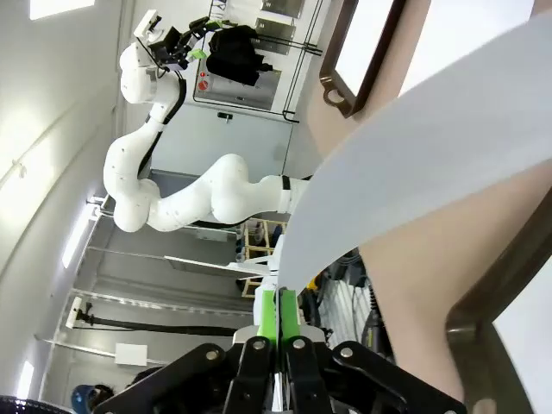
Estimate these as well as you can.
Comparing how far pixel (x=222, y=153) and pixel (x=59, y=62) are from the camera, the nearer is pixel (x=59, y=62).
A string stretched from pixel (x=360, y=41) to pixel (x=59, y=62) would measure 2.8 m.
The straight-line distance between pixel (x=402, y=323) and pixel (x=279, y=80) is 4.4 m.
